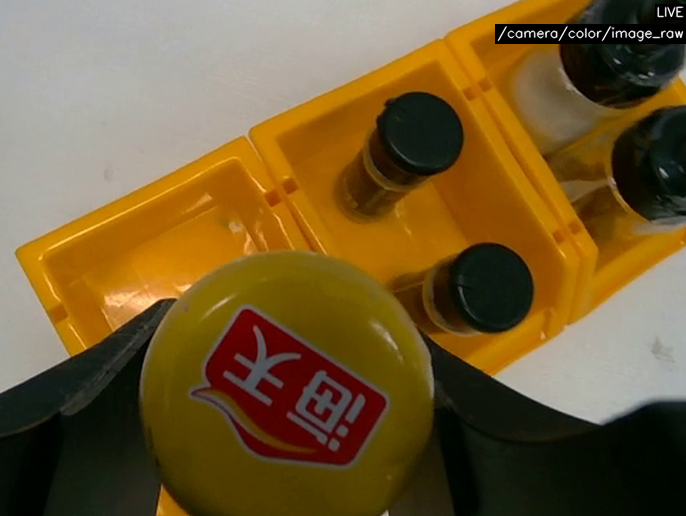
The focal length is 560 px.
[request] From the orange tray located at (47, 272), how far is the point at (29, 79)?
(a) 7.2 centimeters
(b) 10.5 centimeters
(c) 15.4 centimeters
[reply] (c)
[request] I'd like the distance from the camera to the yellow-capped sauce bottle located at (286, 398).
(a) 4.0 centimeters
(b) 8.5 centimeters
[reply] (b)
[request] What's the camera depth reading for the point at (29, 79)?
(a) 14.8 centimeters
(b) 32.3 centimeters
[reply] (b)
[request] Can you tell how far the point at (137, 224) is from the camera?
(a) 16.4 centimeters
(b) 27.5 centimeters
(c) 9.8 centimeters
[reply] (b)
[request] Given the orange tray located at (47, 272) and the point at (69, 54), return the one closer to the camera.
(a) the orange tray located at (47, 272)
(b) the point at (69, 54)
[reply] (a)
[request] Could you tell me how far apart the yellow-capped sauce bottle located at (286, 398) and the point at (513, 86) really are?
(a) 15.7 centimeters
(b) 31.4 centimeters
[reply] (b)
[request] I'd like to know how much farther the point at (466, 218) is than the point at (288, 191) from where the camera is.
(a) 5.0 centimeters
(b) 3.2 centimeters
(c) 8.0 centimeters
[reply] (c)
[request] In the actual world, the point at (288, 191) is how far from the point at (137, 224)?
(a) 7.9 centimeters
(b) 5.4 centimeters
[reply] (a)
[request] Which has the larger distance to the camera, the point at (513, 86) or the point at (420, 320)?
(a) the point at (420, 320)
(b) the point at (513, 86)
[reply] (b)
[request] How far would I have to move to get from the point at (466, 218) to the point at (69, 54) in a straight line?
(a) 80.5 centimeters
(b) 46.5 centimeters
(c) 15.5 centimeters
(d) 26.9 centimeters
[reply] (d)
